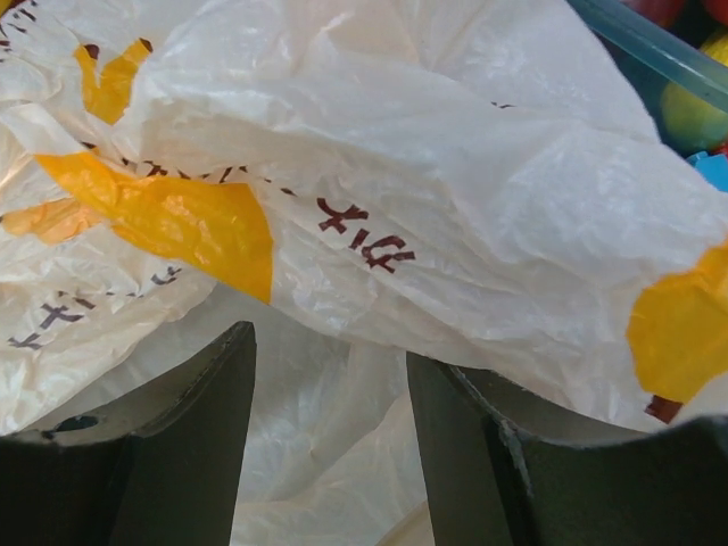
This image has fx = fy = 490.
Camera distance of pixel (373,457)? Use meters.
0.20 m, roughly.
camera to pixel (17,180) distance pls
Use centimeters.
I'd say 16 cm.
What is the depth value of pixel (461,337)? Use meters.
0.11 m, roughly.
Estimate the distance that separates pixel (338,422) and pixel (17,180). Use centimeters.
Estimated: 15 cm.
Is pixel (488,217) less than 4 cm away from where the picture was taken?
nope
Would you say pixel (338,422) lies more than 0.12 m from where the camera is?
yep
